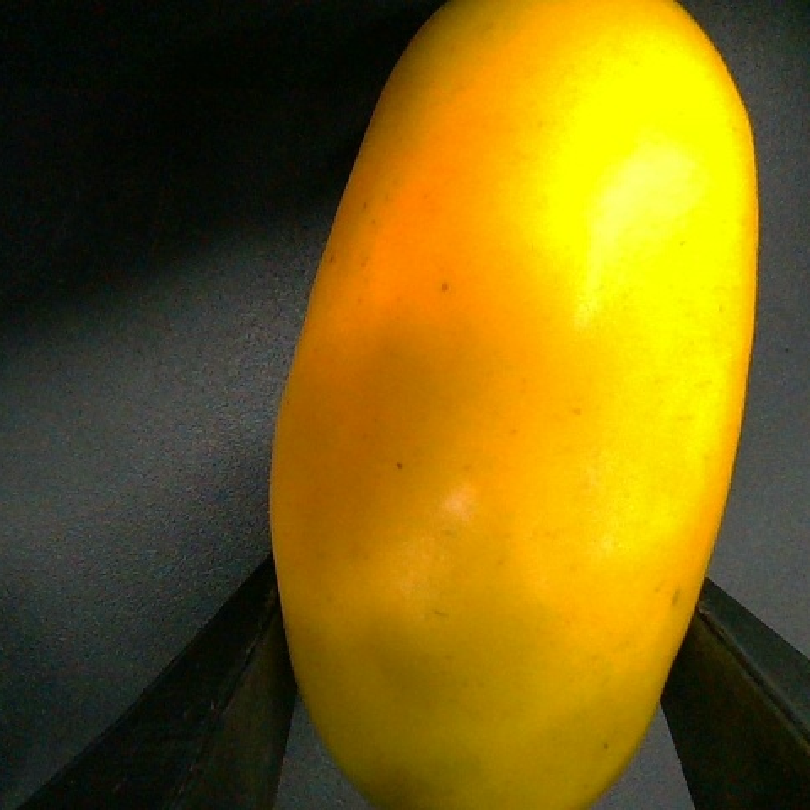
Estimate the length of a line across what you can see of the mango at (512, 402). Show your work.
Real span ~ 4.9 cm
Opposite edges: (289, 376), (739, 430)
Apparent span = sqrt((739 - 289)**2 + (430 - 376)**2) = 453 px
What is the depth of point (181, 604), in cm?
12.1
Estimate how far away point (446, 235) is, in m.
0.06
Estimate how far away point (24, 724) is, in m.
0.12
